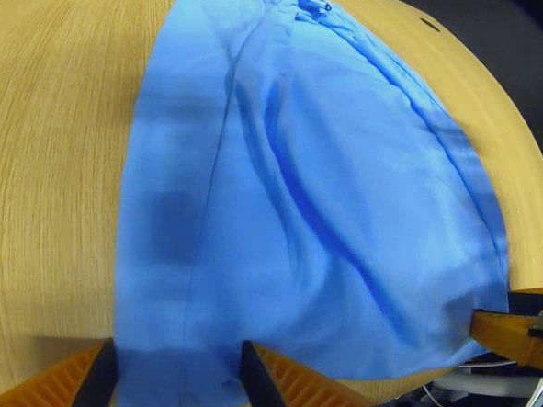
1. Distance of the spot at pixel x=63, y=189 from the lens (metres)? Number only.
0.136
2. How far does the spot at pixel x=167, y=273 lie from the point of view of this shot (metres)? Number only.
0.137
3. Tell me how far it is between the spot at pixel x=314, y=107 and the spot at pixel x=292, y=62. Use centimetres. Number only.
5.5
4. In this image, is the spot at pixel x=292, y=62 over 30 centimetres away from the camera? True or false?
False.
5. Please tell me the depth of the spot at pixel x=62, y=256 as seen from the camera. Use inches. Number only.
4.9
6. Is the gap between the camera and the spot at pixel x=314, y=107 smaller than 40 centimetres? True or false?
True.
